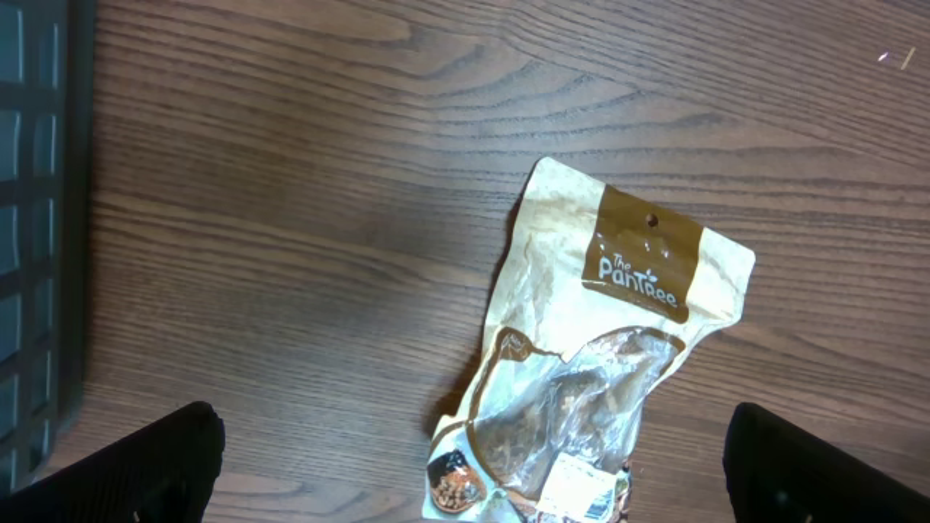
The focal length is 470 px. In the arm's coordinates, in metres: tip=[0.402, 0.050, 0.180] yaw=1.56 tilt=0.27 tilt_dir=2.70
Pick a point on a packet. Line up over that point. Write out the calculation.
Packet: at (625, 281)
Where the gripper would land: (429, 253)
Gap right in the picture ≈ 0.111 m
Gap up in the picture ≈ -0.013 m
Picture right, in the arm's axes = (cos(yaw), sin(yaw)) = (cos(1.56), sin(1.56)) = (0.011, 1.000)
Picture up, in the arm's axes = (-sin(yaw), cos(yaw)) = (-1.000, 0.011)
Move = gap right * picture right + gap up * picture up = 0.111 * (0.011, 1.000) + (-0.013) * (-1.000, 0.011) = (0.014, 0.111) m
Goal = tip + move = (0.402, 0.050) + (0.014, 0.111) = (0.416, 0.161) m
Distance to move = sqrt(0.014^2 + 0.111^2) = 0.112 m
Lined up before the move (within 0.02 m)? 0.112 >= 0.02, so no
